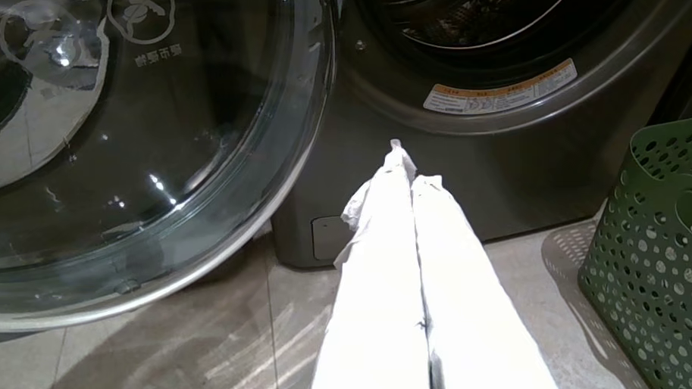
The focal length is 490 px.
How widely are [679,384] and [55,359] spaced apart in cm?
94.5

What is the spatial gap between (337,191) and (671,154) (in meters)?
0.543

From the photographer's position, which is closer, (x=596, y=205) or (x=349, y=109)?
(x=349, y=109)

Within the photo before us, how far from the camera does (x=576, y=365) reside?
773 millimetres

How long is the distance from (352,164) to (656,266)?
17.75 inches

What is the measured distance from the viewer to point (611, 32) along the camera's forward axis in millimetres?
705

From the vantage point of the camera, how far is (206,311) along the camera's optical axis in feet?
2.788

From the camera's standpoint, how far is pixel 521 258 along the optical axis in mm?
932

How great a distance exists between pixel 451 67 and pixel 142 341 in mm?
655

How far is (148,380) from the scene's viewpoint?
760mm

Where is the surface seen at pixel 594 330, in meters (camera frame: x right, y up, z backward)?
(0.428, -0.234, -0.817)

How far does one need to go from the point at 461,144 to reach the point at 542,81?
0.510ft

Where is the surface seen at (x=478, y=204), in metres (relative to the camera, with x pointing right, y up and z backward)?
(0.233, -0.018, -0.856)

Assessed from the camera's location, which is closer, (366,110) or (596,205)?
(366,110)

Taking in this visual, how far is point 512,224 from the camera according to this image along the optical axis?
92.7cm

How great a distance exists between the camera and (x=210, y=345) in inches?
31.58

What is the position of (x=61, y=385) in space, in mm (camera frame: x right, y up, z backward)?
(-439, -295, -754)

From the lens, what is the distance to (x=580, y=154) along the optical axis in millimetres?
844

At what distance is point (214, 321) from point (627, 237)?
2.203 ft

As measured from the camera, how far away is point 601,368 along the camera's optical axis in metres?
0.768
